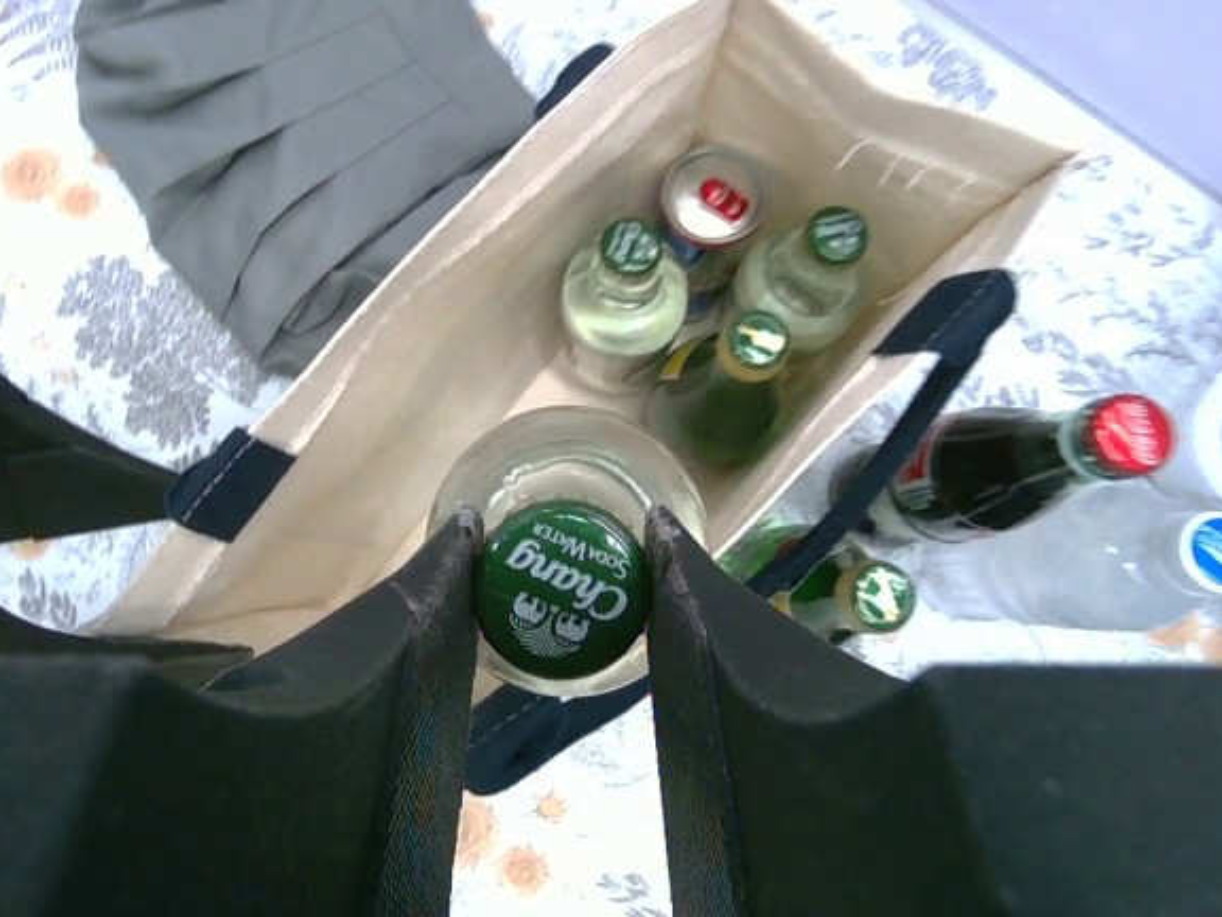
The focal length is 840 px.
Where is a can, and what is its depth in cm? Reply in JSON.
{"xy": [713, 189], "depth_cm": 40.3}
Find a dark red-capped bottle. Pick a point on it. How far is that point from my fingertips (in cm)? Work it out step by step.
Where the fingertips would meet: pixel (563, 524), depth ~ 14.9 cm
Dark red-capped bottle: pixel (987, 470), depth ~ 33.2 cm
Ahead = object depth - fingertip depth = 33.2 - 14.9 = 18.3 cm
Right of the fingertips ~ 16.8 cm
Down from the fingertips ~ 0.2 cm
Straight-line distance = sqrt(ahead**2 + right**2 + down**2) = sqrt(18.3**2 + 16.8**2 + 0.2**2) = 24.8 cm
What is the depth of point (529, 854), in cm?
7.6
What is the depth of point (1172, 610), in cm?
32.7
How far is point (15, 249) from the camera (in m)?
0.543
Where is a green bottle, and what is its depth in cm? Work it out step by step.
Pixel: (713, 406)
Edge pixels: (665, 364), (779, 402)
Span in the image = sqrt((779 - 665)**2 + (402 - 364)**2) = 120 px
Actual span ~ 5.8 cm
Distance = focal length * actual span / span in the image = 840 * 5.8 / 120 = 40.6 cm
